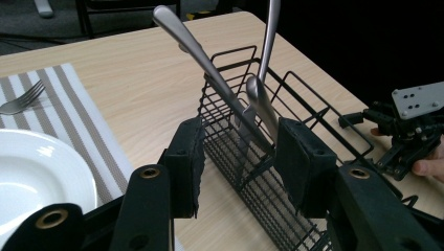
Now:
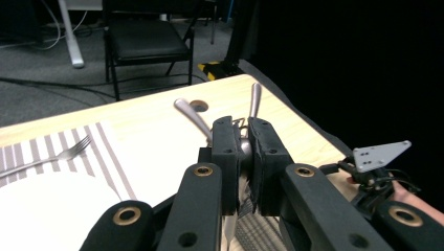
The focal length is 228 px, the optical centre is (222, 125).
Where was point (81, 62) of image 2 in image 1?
[49, 10]
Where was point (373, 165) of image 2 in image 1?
[422, 110]
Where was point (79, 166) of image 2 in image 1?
[31, 122]
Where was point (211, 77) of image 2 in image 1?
hidden
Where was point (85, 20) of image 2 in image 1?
out of view
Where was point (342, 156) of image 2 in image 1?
[363, 105]
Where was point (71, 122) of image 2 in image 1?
[20, 66]
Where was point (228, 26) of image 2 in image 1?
out of view
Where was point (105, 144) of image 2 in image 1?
[68, 93]
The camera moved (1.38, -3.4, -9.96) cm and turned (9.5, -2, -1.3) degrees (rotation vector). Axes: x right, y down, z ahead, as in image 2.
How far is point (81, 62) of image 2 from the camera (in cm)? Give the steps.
Match in image 1: (49, 10)
Lens distortion: small
With the camera's turn undone = (49, 10) rotated by (-9.5, 2, 1.3) degrees = (74, 53)
Parallax in y = 53 - 62 = -9 px, too small to triangulate
Depth ≈ 161.3 cm
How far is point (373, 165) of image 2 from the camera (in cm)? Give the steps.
Match in image 1: (422, 110)
Lens distortion: small
With the camera's turn undone = (422, 110) rotated by (-9.5, 2, 1.3) degrees = (437, 153)
Parallax in x = 437 - 373 = 64 px
Pixels from centre = 437 - 222 = 215 px
Depth = (focal length · move right - pixels from centre · move ahead) / parallax = (228 · 1.38 - 215 · (-9.96)) / 64 = (314.64 - (-2141.4)) / 64 = 2456.04 / 64 = 38.4 cm
